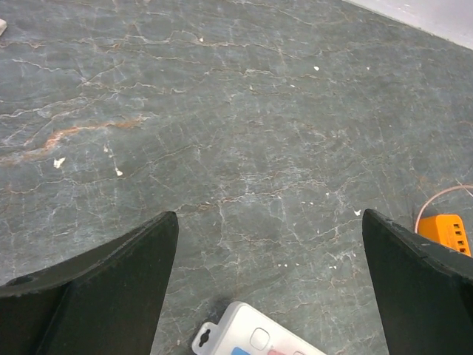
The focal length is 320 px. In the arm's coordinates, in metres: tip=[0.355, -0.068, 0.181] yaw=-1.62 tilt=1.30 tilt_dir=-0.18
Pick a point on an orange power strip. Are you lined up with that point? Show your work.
Orange power strip: at (441, 228)
Where the gripper would land if lowered straight down: (197, 263)
Error right in the image ≈ 0.294 m
Error up in the image ≈ 0.052 m
Image right, in the arm's axes = (cos(yaw), sin(yaw)) = (cos(-1.62), sin(-1.62)) = (-0.049, -0.999)
Image up, in the arm's axes = (-sin(yaw), cos(yaw)) = (0.999, -0.049)
Move = error right * image right + error up * image up = 0.294 * (-0.049, -0.999) + 0.052 * (0.999, -0.049) = (0.038, -0.296) m
Target = tip + move = (0.355, -0.068) + (0.038, -0.296) = (0.393, -0.364) m
Distance to move = sqrt(0.038^2 + (-0.296)^2) = 0.298 m
Lined up (within 0.02 m)? 0.298 >= 0.02, so no
